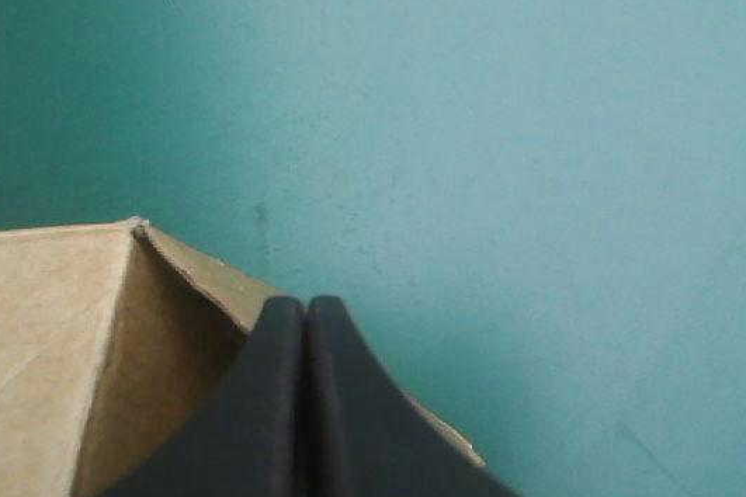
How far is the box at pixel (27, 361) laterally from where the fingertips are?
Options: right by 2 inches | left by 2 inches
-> left by 2 inches
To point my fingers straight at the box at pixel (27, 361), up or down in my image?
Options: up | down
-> down
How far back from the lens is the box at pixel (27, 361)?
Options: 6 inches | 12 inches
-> 6 inches
